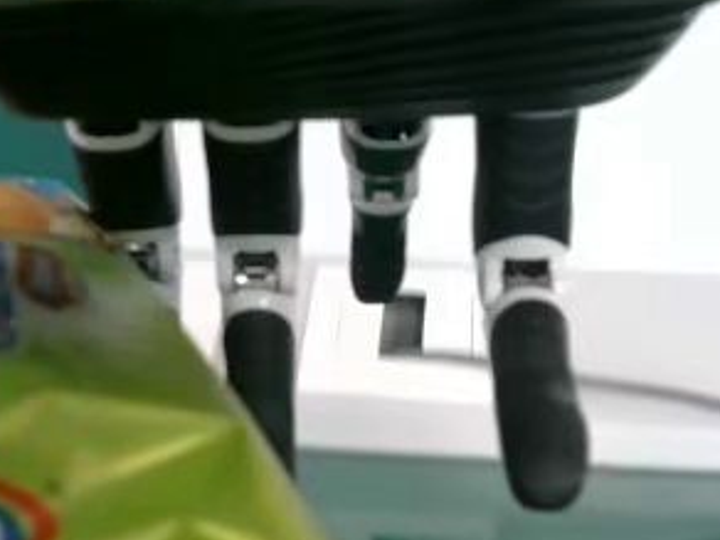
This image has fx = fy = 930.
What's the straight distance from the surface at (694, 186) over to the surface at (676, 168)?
1.5cm
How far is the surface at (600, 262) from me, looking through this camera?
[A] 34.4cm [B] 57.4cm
[B] 57.4cm
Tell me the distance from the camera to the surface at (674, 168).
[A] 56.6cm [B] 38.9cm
[A] 56.6cm
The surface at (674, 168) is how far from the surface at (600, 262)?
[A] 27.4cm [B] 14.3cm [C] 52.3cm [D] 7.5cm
[D] 7.5cm
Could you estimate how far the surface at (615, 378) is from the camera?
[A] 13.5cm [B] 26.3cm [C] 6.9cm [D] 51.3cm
[D] 51.3cm
